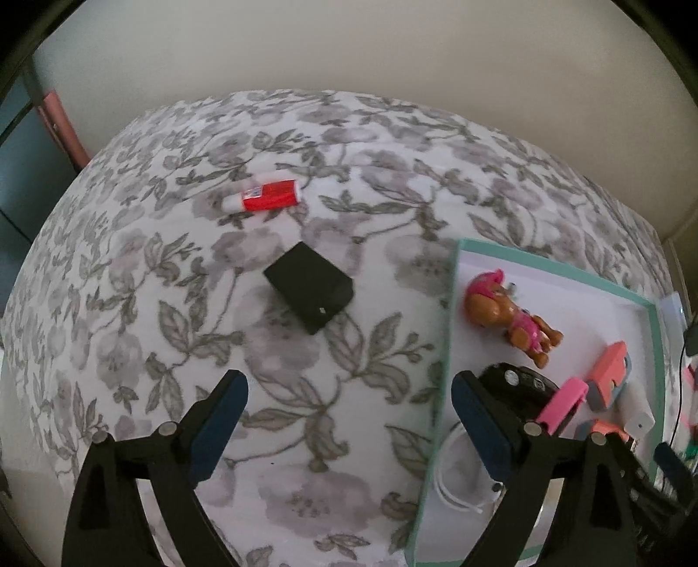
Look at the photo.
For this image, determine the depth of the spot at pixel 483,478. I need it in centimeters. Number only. 12.2
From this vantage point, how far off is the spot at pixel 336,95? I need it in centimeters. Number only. 33.3
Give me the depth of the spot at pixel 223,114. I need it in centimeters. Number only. 33.3
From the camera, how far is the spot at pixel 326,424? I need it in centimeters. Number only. 15.9
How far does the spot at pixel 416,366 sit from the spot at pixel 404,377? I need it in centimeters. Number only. 1.1
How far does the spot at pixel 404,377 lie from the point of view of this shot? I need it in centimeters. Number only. 17.1
